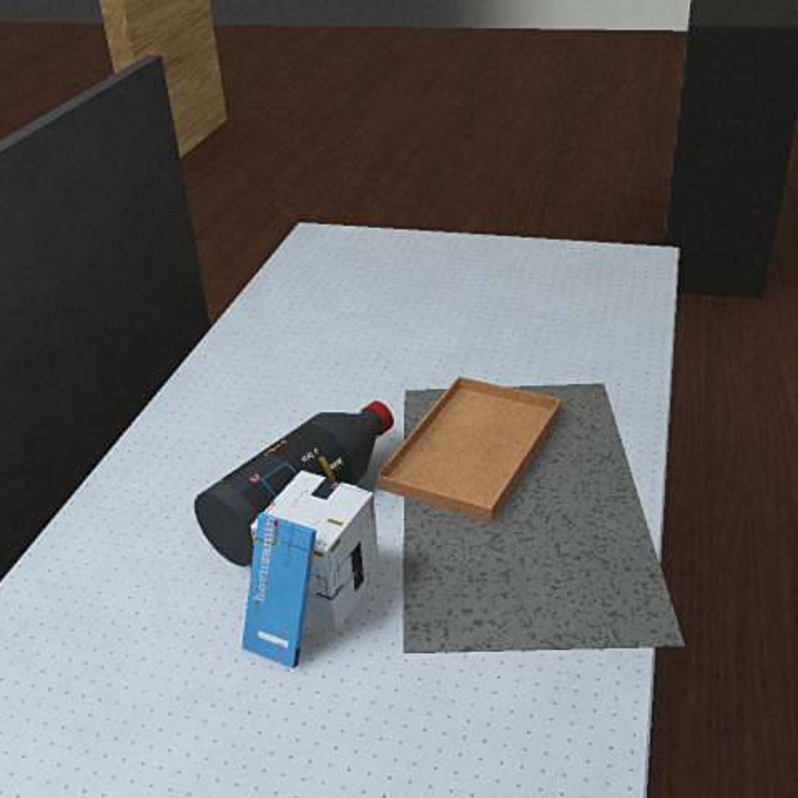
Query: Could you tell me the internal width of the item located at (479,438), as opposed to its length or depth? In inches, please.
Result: 4.1
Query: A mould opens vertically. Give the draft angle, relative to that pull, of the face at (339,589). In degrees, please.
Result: 0
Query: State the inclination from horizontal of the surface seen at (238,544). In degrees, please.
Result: 90
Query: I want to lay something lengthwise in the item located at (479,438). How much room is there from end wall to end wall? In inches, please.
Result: 6.7
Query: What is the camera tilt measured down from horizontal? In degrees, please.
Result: 34
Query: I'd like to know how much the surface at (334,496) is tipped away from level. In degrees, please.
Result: 0
